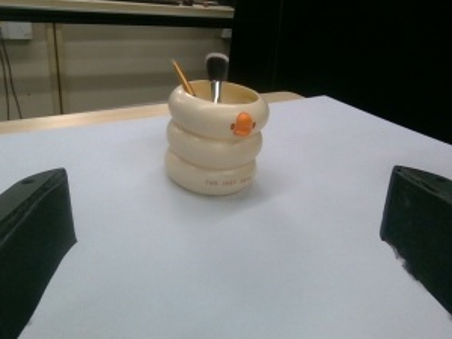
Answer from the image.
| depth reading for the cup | 11.7 inches |
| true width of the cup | 3.7 inches |
